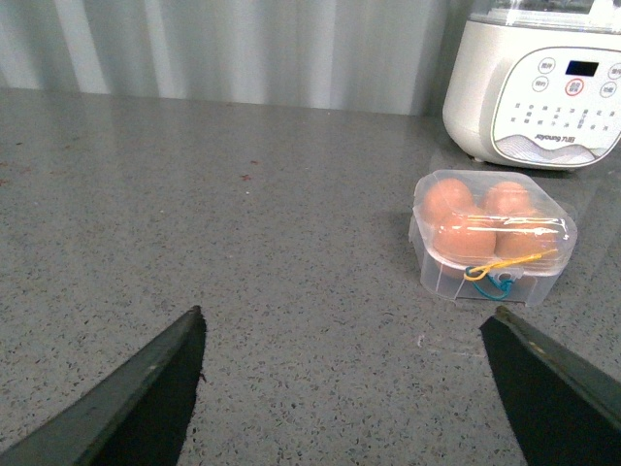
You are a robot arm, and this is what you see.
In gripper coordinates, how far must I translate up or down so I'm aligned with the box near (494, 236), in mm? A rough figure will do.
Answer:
Down by 60 mm.
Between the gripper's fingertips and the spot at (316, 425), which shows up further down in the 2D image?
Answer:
The spot at (316, 425).
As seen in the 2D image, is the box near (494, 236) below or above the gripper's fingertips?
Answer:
Above.
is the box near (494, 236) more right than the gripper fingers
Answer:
Yes.
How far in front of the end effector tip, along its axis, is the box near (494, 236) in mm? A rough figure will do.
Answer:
About 150 mm.
